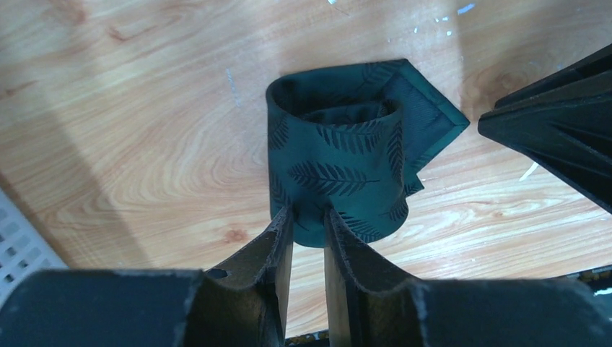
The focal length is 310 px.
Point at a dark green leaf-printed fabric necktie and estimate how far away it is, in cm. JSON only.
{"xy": [351, 162], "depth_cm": 13.4}
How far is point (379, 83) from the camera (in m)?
0.173
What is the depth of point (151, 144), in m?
0.194
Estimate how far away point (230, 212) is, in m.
0.216
